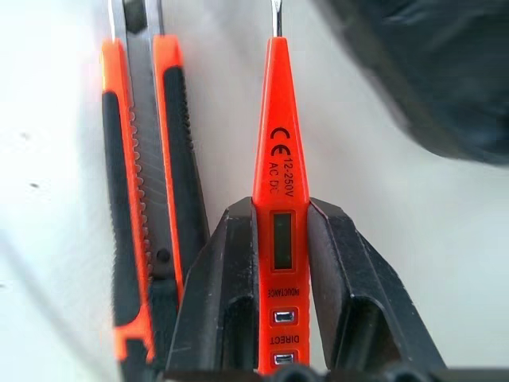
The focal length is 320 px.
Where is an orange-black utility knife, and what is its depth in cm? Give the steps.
Position in the image: (156, 200)
Edges: (109, 191), (199, 186)
Span in pixels = √((199 - 109)² + (191 - 186)²) = 90 px
Actual span ≈ 3.0 cm
Distance = focal length × actual span / span in pixels = 320 × 3.0 / 90 = 10.7 cm
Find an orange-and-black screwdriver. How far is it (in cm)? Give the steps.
Position in the image: (280, 192)
Edges: (254, 186), (307, 186)
Span in pixels = 307 - 254 = 53 px
Actual span ≈ 1.5 cm
Distance = focal length × actual span / span in pixels = 320 × 1.5 / 53 = 9.1 cm
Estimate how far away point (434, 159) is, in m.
0.123
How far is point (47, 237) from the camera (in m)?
0.111
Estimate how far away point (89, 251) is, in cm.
11.4
